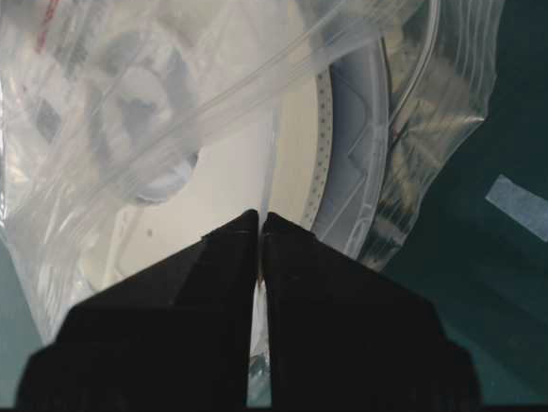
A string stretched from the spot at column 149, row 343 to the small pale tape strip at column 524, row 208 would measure 10 cm.
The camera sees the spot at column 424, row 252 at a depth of 16 cm.
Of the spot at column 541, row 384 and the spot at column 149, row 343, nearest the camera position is the spot at column 149, row 343.
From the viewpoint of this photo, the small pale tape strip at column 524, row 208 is 15 cm away.
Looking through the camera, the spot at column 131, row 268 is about 22 cm away.
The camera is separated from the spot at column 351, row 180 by 17 cm.
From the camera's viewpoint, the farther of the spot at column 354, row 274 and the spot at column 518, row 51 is the spot at column 518, row 51.
